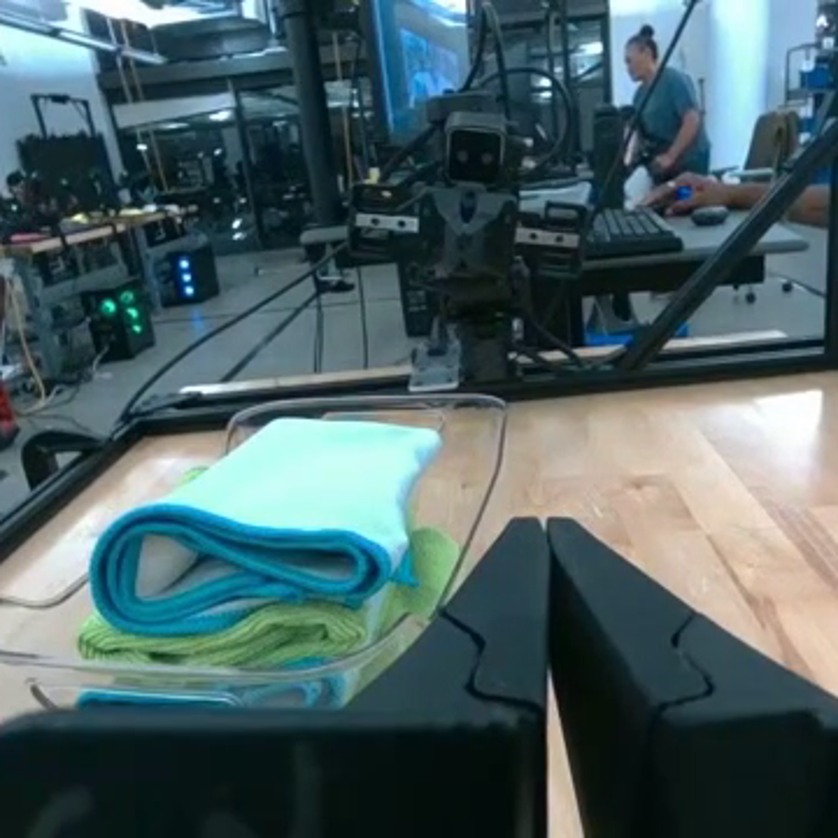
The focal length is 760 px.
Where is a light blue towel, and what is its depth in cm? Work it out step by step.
Position in the image: (280, 531)
Opposite edges: (94, 551), (410, 497)
Span in the image = sqrt((410 - 94)^2 + (551 - 497)^2) = 321 px
Actual span ≈ 11.4 cm
Distance = focal length * actual span / span in the image = 760 * 11.4 / 321 = 27.0 cm
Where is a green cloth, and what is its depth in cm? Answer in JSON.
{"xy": [292, 631], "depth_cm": 25.7}
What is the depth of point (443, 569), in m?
0.379
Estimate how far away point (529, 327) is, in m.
0.835
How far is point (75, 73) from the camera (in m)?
4.579
